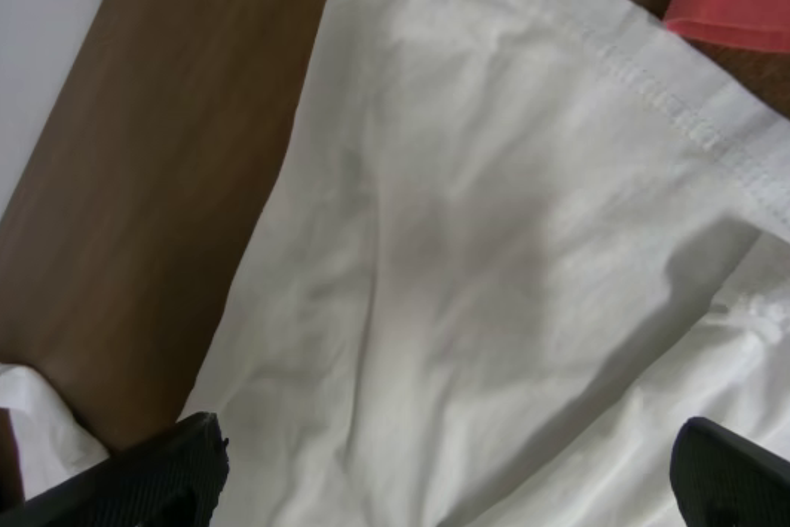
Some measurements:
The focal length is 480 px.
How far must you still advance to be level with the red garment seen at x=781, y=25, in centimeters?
The red garment seen at x=781, y=25: 7.6cm.
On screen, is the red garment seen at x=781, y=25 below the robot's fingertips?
No.
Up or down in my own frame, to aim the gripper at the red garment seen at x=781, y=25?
It's up in the gripper's frame.
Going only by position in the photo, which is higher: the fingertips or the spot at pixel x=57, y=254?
The spot at pixel x=57, y=254 is higher in the photo.
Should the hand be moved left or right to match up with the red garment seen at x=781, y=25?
Right, I think.
